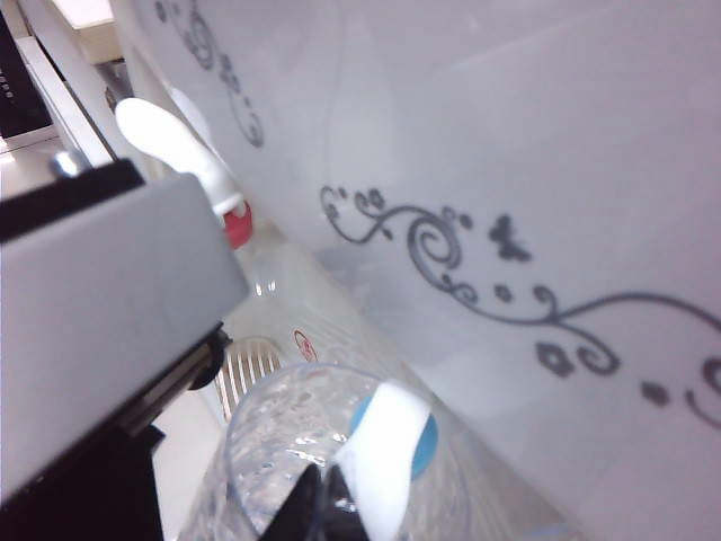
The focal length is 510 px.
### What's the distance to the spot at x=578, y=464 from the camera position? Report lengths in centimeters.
~8.7 centimeters

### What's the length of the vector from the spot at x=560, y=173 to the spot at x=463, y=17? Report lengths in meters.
~0.023 meters

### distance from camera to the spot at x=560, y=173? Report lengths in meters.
~0.064 meters

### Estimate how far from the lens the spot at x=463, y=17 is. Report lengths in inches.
~2.6 inches

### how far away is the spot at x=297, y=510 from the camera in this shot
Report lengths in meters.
~0.082 meters

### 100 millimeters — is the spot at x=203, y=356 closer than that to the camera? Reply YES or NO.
NO

